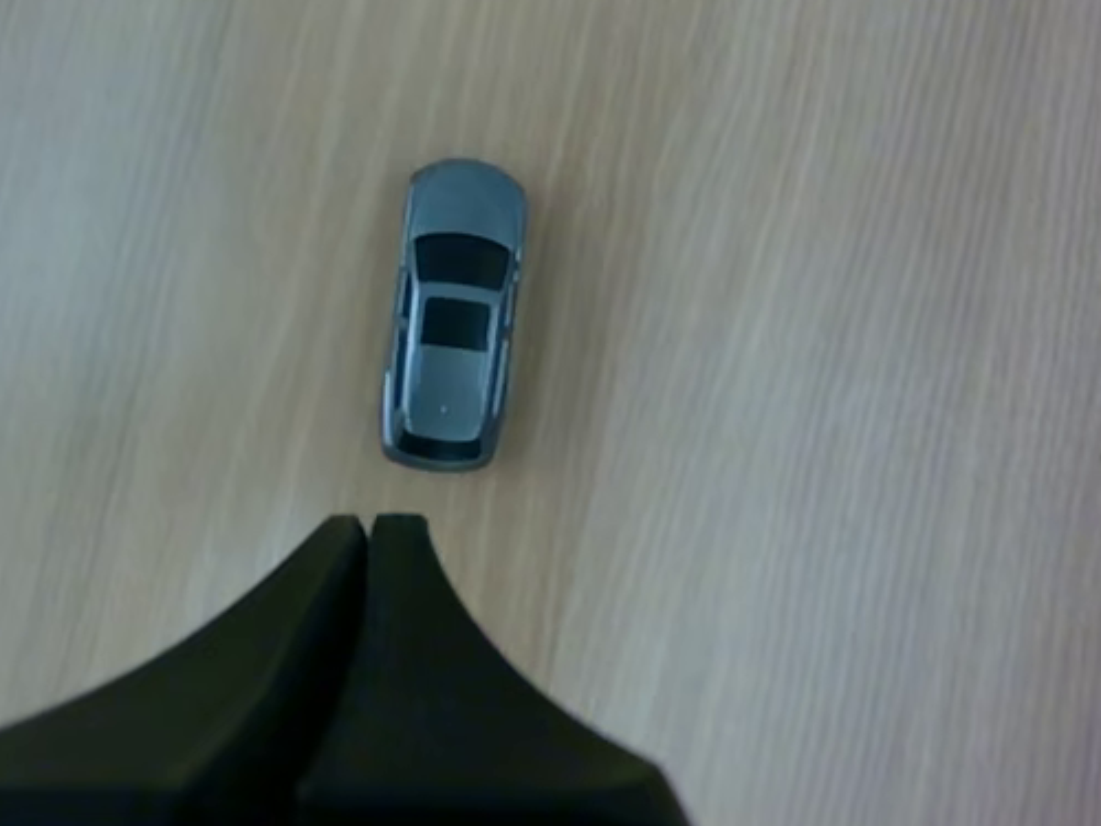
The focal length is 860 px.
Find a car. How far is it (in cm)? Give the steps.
Position in the image: (459, 313)
Edges: (435, 471), (471, 160)
Apparent size = sqrt((471 - 435)**2 + (471 - 160)**2) = 313 px
Actual size ~ 6.7 cm
Distance = focal length * actual size / apparent size = 860 * 6.7 / 313 = 18.4 cm
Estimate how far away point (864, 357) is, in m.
0.20
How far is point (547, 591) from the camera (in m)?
0.19
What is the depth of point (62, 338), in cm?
19.5
